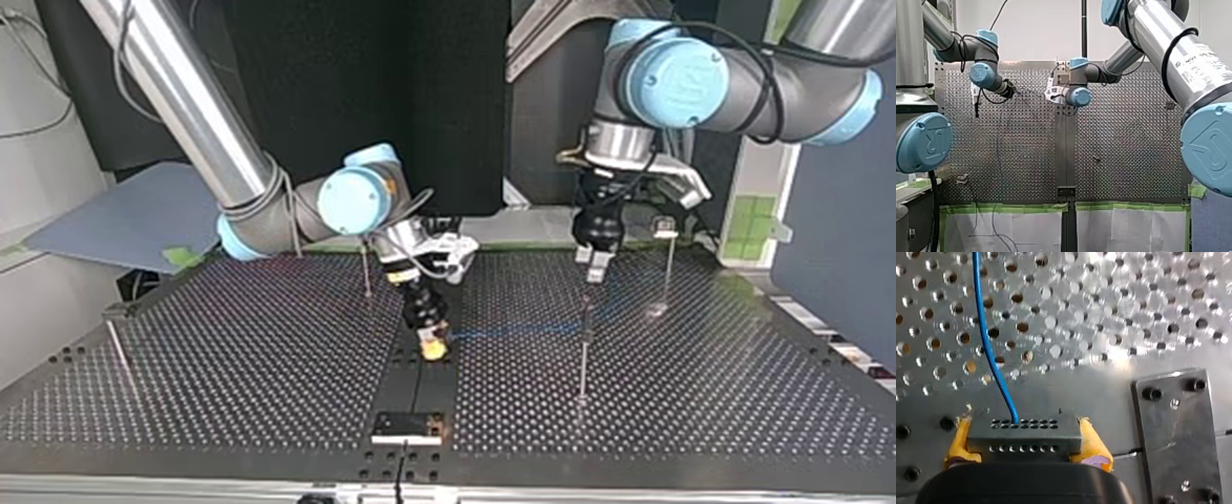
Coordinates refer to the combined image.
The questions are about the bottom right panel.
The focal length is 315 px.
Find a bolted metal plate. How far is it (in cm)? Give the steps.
Pixel: (1177, 430)
Opposite edges: (1139, 444), (1214, 434)
Span in the image = √((1214 − 1139)² + (444 − 434)²) = 76 px
Real span ≈ 5.2 cm
Distance from the camera = focal length × real span ÷ span in the image = 315 × 5.2 ÷ 76 = 21.6 cm
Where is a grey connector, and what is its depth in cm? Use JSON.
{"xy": [1023, 434], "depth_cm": 11.3}
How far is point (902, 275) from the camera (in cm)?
20.5
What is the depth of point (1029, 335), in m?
0.212
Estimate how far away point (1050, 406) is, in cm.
21.8
